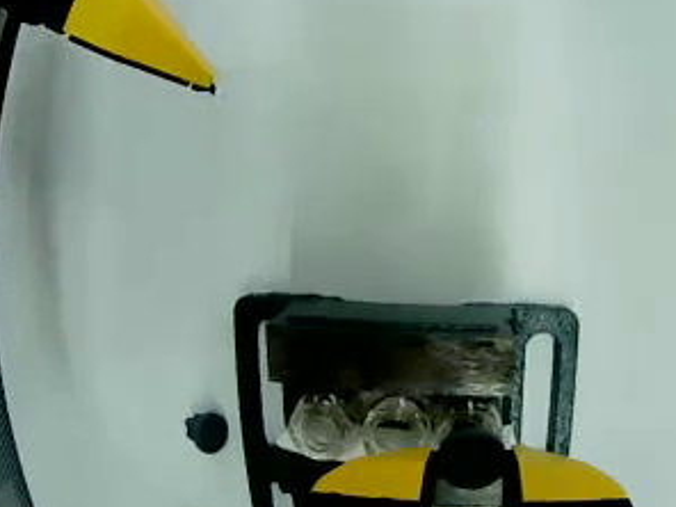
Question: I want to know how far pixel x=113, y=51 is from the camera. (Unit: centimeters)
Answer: ~10.7 centimeters

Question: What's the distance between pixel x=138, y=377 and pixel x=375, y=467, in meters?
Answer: ~0.163 meters

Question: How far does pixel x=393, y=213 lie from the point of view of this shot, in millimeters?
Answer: ~185 millimeters

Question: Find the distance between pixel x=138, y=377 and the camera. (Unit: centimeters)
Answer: ~21.7 centimeters

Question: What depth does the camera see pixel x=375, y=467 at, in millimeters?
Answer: ~94 millimeters

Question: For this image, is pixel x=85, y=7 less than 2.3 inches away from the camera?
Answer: No

